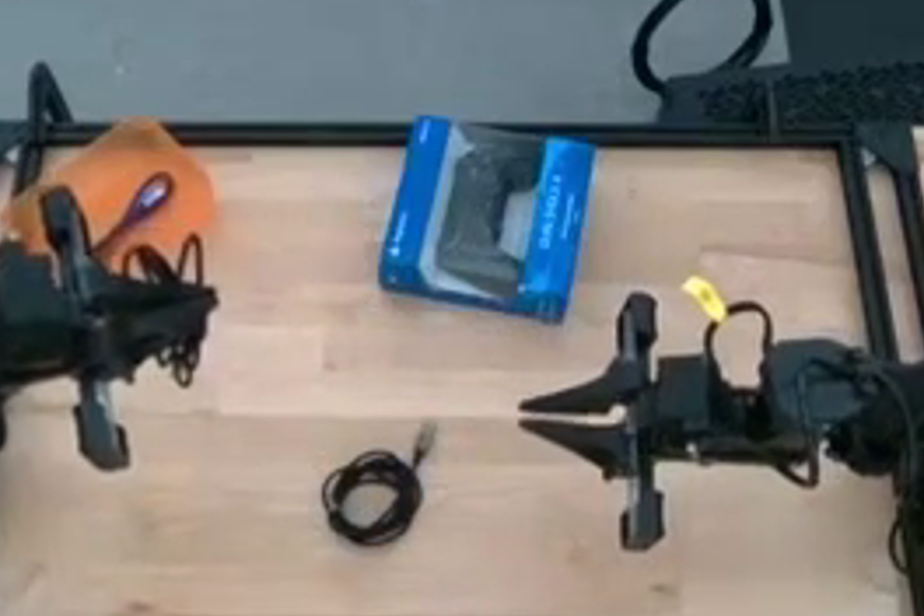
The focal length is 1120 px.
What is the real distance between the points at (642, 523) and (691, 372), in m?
0.11
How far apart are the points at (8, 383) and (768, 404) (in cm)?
49.1
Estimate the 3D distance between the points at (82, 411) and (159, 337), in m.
0.08
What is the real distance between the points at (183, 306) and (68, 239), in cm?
9.1
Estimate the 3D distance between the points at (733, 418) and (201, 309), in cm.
37.4
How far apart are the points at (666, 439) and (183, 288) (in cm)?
34.2
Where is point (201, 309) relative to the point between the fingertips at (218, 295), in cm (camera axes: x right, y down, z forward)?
-0.9, 0.9, -1.0
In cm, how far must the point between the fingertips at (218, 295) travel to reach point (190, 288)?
1.9
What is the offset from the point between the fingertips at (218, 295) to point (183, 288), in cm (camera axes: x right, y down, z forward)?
-2.1, -0.4, -0.8
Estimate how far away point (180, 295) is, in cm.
71.1
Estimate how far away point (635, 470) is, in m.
0.78
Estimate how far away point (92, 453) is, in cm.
65.8
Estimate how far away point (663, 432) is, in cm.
77.4
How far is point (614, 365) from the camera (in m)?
0.79
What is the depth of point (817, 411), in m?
0.71
